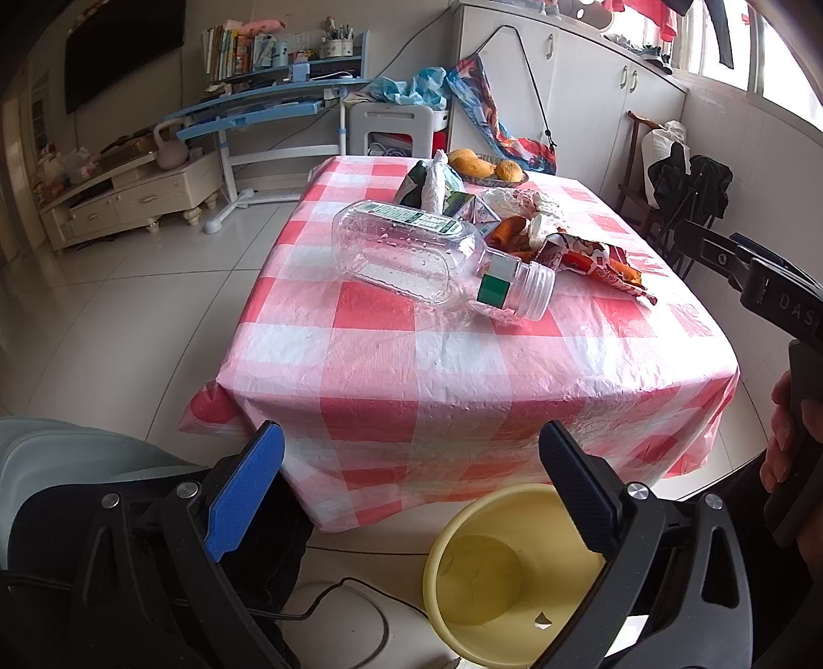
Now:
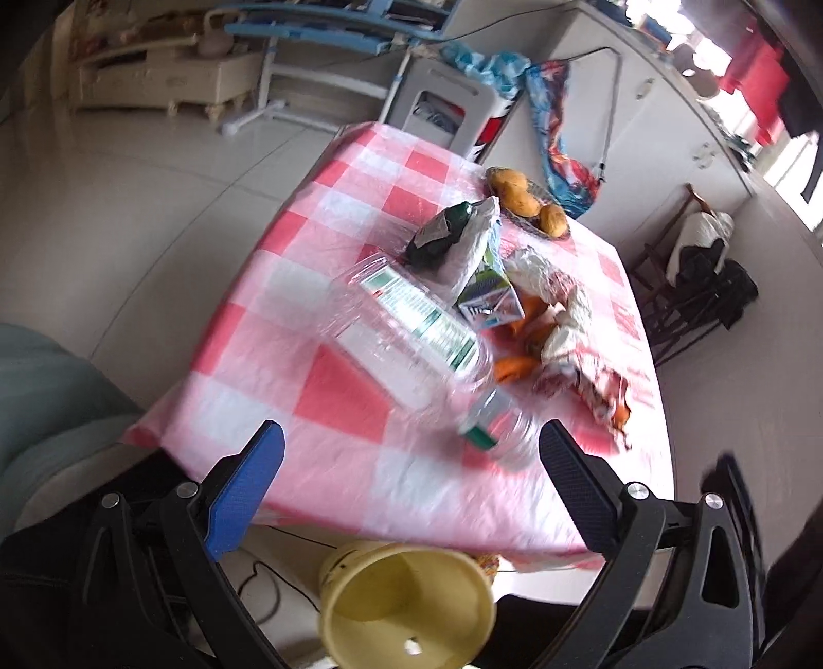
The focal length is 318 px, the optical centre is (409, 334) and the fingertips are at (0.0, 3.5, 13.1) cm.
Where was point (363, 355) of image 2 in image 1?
[380, 275]
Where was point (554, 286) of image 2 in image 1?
[519, 198]
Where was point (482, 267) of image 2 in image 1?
[449, 193]
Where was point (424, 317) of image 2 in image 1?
[410, 216]
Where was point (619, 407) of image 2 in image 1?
[623, 267]
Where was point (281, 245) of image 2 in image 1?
[291, 239]
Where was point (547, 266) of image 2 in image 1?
[508, 190]
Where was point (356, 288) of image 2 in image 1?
[352, 215]
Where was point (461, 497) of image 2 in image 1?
[506, 357]
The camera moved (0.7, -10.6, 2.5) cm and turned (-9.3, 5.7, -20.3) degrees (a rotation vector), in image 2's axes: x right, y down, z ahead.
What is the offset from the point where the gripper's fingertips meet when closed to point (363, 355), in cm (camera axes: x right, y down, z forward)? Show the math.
Match in image 1: (380, 275)
Lens distortion: small
Corrected for the turn = (380, 275) rotated by (9.3, -5.7, 20.3) degrees = (379, 207)
Parallax in y = 207 - 355 = -148 px
Pixels from centre = 207 - 334 = -127 px
Depth = (focal length * move down - pixels from centre * move ahead) / parallax = (318 * (-10.6) - (-127) * 2.5) / (-148) = (-3370.8 - (-317.5)) / (-148) = -3053.3 / (-148) = 20.6 cm
Right of the camera = (x - centre x) * depth / focal length = (363 - 409) * 20.6 / 318 = -3.0 cm
Down from the camera = (y - centre y) * depth / focal length = (355 - 334) * 20.6 / 318 = 1.4 cm
From the fingertips = (right, down, depth) - fingertips = (-3.0, 1.4, 20.6) - (0.0, 3.5, 13.1) = (-3.0, -2.1, 7.5) cm
Between the fingers? no
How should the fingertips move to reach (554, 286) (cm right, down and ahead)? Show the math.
Match in image 1: (519, 198)
Lens distortion: too large to triangulate
Depth by eye ~ 27.1 cm
Right of the camera ~ 13.5 cm
Down from the camera ~ -4.5 cm
From the fingertips = (right, down, depth) - fingertips = (13.5, -4.5, 27.1) - (0.0, 3.5, 13.1) = (13.5, -8.0, 14.0) cm
Between the fingers? no
